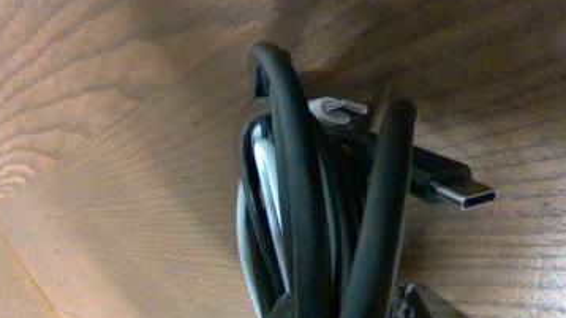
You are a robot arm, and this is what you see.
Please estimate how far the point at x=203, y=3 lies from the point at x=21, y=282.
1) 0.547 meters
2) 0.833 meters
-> 2
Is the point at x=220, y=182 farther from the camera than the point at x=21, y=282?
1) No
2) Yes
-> 1
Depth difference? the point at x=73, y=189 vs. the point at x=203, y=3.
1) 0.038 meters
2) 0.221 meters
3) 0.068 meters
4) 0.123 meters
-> 2
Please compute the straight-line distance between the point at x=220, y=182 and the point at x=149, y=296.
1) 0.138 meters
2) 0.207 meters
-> 2
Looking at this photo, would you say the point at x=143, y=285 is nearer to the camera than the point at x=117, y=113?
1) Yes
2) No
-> 2
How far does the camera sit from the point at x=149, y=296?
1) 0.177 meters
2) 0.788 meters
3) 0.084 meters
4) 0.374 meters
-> 4
